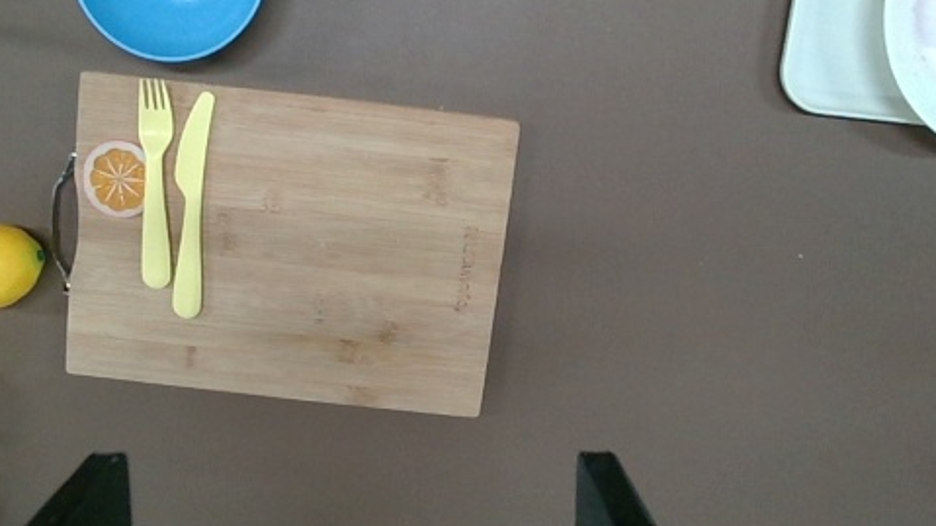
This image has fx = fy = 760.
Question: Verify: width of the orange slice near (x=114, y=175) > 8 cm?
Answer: no

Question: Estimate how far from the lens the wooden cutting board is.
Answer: 57.8 cm

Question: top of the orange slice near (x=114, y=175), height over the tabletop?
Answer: 1.7 cm

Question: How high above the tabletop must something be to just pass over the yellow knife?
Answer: 1.7 cm

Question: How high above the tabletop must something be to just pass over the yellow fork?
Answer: 1.9 cm

